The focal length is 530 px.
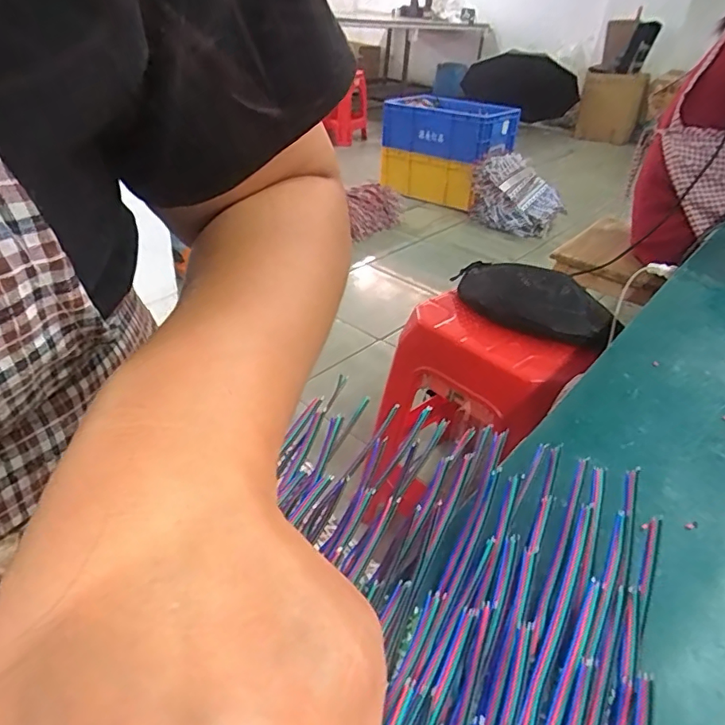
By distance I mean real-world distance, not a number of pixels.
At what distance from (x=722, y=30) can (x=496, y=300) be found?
691 millimetres

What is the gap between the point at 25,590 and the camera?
0.363 ft

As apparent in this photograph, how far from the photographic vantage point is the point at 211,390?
0.153m

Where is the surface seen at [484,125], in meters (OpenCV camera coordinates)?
(0.572, -1.113, 2.502)

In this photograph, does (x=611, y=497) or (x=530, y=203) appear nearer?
(x=611, y=497)

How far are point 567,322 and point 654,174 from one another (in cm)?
54.3

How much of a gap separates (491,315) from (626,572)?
0.693 metres

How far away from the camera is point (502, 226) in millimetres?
2546

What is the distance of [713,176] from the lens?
3.547 feet

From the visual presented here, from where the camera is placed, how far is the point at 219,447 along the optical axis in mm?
143

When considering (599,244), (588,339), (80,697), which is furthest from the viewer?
(599,244)

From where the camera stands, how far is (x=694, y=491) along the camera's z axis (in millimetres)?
264

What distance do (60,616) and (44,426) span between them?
0.126 m

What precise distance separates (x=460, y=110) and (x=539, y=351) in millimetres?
2263

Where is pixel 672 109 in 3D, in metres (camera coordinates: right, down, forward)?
(0.601, -0.490, 1.034)

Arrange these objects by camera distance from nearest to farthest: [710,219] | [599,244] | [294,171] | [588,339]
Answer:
[294,171]
[588,339]
[710,219]
[599,244]

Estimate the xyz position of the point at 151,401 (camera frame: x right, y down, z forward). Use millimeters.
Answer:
(-57, 10, 144)

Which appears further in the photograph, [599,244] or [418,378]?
[599,244]

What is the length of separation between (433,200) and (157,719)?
2.826 meters

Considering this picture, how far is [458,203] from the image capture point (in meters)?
2.666

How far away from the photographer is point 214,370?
159 mm

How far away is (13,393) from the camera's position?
16.0cm
